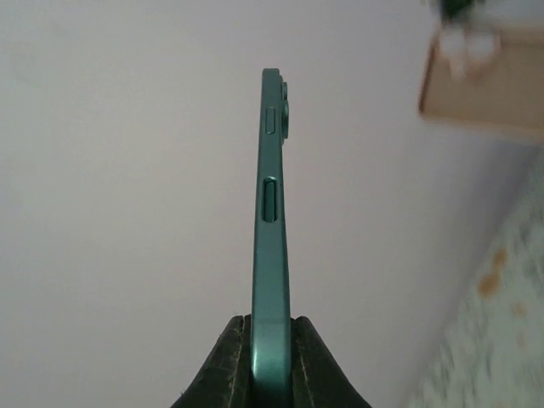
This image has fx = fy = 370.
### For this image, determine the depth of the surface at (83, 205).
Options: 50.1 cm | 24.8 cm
50.1 cm

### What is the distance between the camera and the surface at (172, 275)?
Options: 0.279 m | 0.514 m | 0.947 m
0.514 m

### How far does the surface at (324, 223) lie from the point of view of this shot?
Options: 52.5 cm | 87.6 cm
52.5 cm

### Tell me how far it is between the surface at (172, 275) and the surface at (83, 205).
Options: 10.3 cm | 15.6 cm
15.6 cm

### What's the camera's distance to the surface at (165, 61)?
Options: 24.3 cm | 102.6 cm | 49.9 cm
49.9 cm

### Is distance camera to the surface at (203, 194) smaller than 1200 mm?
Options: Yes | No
Yes

